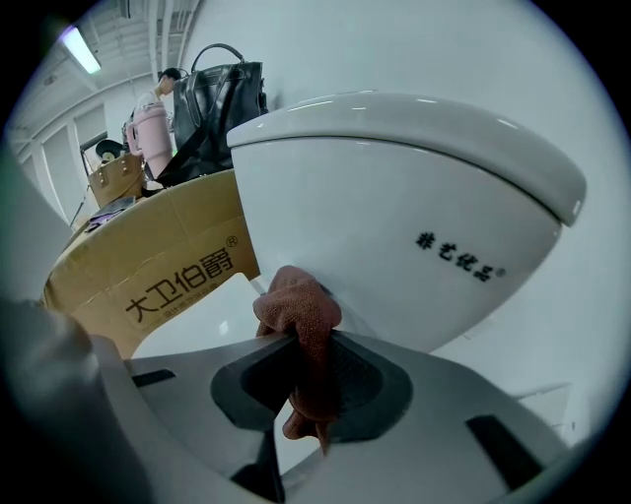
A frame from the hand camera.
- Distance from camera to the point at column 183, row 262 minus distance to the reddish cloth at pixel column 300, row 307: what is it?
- Roughly 20.1 cm farther from the camera.
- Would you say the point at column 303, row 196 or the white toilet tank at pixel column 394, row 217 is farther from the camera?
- The point at column 303, row 196, I'd say.
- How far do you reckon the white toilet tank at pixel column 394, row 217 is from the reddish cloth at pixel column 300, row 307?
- Around 8.3 cm.
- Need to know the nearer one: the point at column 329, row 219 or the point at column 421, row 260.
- It's the point at column 421, row 260.
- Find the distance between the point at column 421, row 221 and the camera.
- 6.3 cm, roughly.
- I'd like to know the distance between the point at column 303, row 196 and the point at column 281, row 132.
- About 5.5 cm, straight-line.
